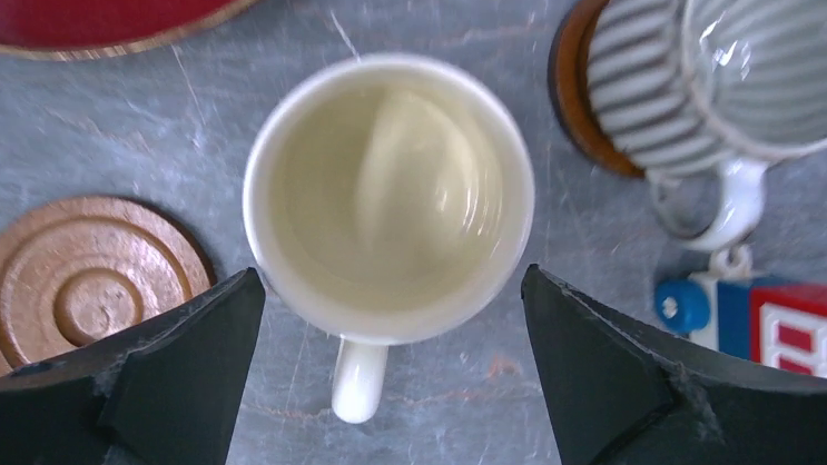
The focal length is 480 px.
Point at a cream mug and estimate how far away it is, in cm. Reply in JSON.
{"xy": [387, 189], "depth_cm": 22.7}
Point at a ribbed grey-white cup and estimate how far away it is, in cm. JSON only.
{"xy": [728, 72], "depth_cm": 23.9}
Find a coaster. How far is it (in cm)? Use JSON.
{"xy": [92, 265], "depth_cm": 22.6}
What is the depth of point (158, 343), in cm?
8.8
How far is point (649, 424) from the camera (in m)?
0.076
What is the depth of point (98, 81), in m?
0.227
